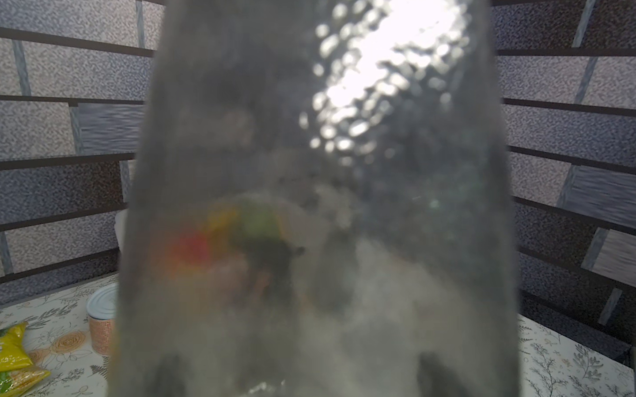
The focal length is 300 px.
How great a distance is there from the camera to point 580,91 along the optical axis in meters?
0.556

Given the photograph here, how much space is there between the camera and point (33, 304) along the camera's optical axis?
17.46 inches

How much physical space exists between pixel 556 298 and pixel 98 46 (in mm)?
954

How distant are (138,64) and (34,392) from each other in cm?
48.5

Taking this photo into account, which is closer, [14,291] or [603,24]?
[14,291]

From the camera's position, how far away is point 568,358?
51.2 centimetres

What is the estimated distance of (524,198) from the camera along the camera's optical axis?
63.7cm

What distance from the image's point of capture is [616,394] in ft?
1.508

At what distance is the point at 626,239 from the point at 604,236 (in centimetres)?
2.6

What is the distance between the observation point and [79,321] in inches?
16.89

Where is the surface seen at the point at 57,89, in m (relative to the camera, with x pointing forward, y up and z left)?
(0.444, 0.163, 0.417)

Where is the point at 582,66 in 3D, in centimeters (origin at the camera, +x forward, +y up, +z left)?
(54.8, 21.4, -45.4)

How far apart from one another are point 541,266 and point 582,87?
32.1cm

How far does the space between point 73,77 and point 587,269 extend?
95.8cm

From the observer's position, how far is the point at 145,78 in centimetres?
53.5

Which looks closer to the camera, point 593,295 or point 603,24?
point 603,24

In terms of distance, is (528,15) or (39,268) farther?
(528,15)

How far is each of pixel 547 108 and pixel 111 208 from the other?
84.8 centimetres

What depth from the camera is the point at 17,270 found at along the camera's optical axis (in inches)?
18.30

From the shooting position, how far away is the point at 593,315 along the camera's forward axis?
59.7 cm

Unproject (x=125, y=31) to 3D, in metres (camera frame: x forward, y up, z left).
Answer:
(0.493, 0.272, 0.336)

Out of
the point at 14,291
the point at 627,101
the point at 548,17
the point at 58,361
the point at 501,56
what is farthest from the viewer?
the point at 501,56

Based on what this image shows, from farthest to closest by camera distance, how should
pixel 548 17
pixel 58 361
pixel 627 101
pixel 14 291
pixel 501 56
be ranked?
pixel 501 56, pixel 548 17, pixel 627 101, pixel 14 291, pixel 58 361
